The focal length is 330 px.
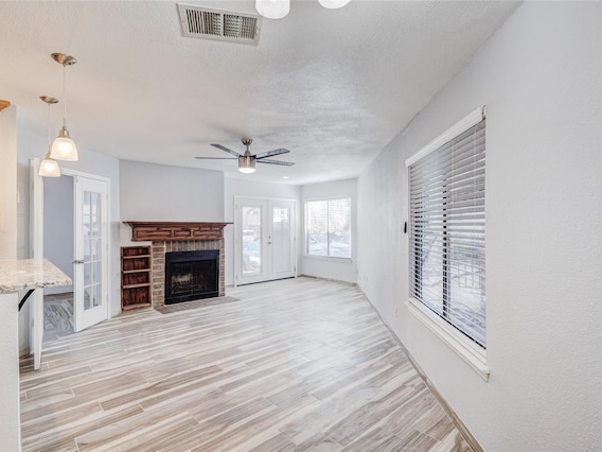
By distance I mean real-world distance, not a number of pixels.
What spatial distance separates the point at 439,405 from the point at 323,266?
19.0 ft

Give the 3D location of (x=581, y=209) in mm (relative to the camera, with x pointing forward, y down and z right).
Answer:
(1319, -64, 1095)

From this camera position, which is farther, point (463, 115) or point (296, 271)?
point (296, 271)

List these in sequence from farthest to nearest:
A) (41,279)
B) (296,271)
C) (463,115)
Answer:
1. (296,271)
2. (463,115)
3. (41,279)

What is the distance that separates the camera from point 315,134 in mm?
3873

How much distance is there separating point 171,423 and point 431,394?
208 cm

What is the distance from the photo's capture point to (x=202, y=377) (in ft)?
10.1

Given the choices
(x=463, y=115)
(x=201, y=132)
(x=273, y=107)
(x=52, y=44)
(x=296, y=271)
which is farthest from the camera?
(x=296, y=271)

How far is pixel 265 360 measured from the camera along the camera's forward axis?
3.47 m

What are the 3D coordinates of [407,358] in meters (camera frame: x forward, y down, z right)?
(3.51, 1.40, 1.12)

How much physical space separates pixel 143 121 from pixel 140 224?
2.54 meters

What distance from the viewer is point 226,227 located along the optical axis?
732 cm

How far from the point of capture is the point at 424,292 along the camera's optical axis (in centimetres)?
322

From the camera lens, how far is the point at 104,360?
135 inches

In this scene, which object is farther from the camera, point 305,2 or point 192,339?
point 192,339

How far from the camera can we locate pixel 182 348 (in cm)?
376

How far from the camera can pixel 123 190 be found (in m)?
5.41

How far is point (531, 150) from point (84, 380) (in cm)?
385

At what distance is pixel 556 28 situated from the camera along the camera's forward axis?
1447 millimetres

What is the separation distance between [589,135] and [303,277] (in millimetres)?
7639

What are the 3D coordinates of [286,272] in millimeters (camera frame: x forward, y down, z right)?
(8468, 1196, -380)

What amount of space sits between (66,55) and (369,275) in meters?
5.25

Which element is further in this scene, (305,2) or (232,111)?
(232,111)
